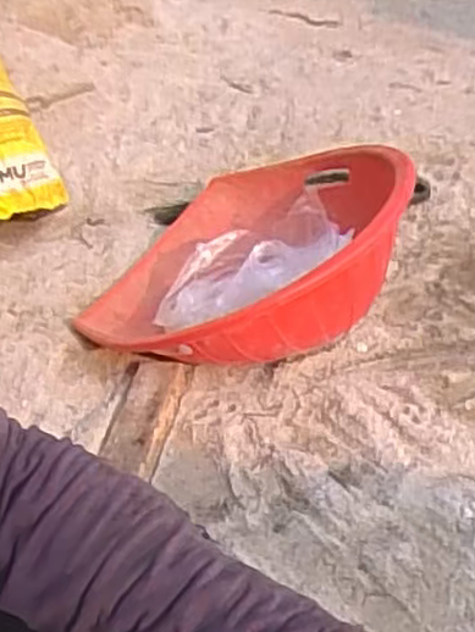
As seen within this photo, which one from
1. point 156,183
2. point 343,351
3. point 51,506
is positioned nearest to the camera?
point 51,506

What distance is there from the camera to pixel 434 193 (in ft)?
4.38

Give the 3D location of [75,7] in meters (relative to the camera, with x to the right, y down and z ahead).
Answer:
(-0.365, -0.676, 1.876)

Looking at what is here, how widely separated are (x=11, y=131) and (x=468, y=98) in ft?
2.76

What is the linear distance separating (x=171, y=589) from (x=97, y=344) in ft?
2.72

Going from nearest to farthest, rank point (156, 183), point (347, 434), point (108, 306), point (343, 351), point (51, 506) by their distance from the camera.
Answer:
point (51, 506) → point (347, 434) → point (343, 351) → point (108, 306) → point (156, 183)

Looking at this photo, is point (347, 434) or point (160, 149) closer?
point (347, 434)

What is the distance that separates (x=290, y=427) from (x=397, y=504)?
6.76 inches

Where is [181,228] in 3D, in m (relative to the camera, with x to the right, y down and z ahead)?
(-0.093, -0.139, 1.337)

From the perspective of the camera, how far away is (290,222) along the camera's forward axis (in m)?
1.19

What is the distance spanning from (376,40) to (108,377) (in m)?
1.12

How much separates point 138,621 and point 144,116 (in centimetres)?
143.0

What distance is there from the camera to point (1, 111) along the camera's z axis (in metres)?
1.34

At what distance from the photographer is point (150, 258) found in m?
1.29

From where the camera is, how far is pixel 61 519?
37.4 centimetres

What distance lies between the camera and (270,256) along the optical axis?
1.14m

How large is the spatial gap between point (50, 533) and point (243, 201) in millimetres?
1010

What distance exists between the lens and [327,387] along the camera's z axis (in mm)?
1045

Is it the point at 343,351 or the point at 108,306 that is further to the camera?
the point at 108,306

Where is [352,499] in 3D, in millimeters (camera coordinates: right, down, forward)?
(129, 206, 901)

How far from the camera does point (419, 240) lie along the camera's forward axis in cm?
125.7

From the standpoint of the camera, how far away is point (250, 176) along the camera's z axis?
1.36 m

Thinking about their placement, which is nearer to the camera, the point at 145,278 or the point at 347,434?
the point at 347,434
